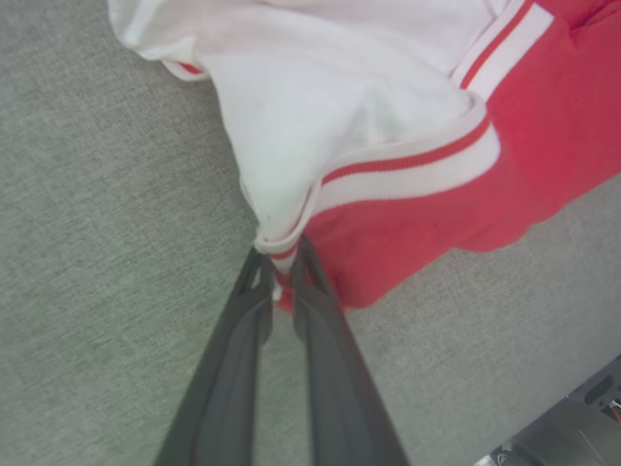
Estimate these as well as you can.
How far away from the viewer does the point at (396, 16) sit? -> Roughly 0.113 metres from the viewpoint.
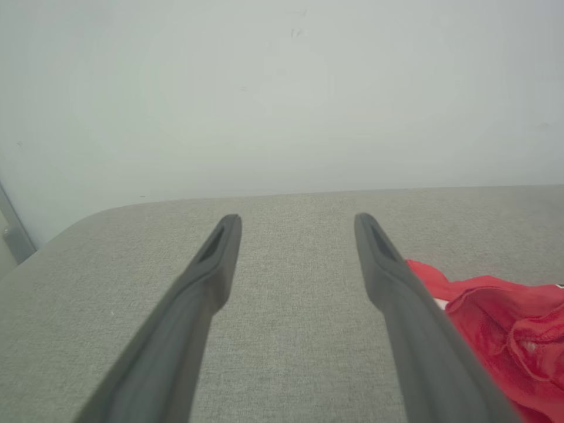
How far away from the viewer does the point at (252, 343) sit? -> Roughly 0.243 metres from the viewpoint.
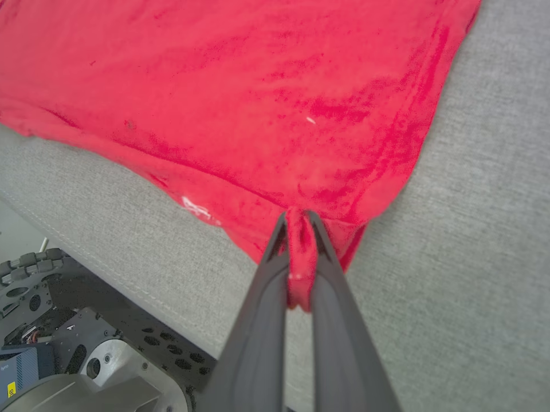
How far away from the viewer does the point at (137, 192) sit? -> Roughly 0.185 metres from the viewpoint.
